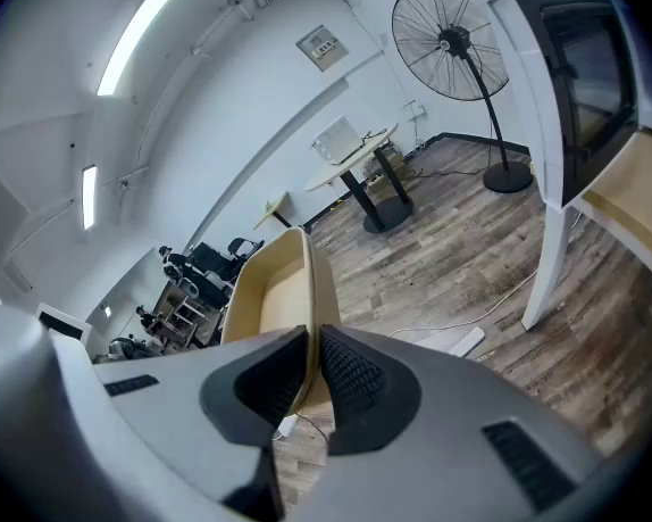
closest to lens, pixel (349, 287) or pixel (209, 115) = pixel (349, 287)
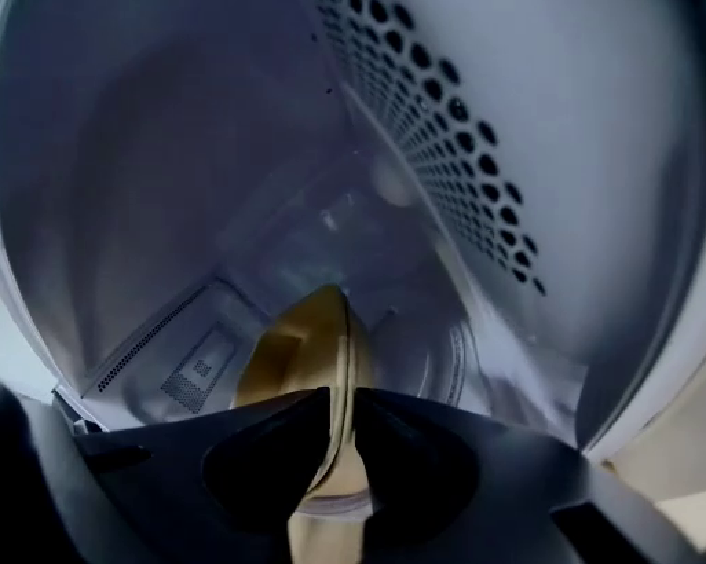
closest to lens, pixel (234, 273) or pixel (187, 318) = pixel (187, 318)
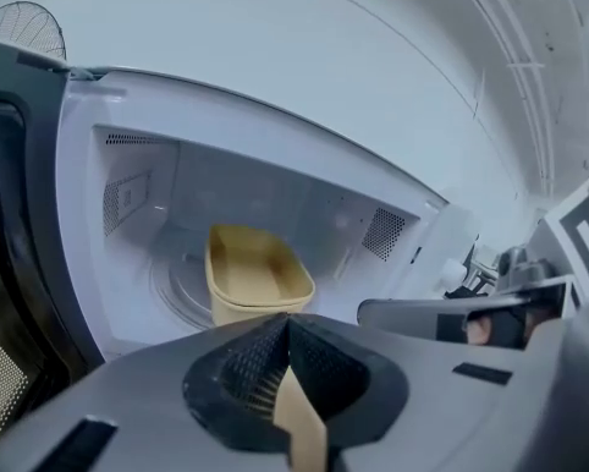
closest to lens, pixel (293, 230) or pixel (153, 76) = pixel (153, 76)
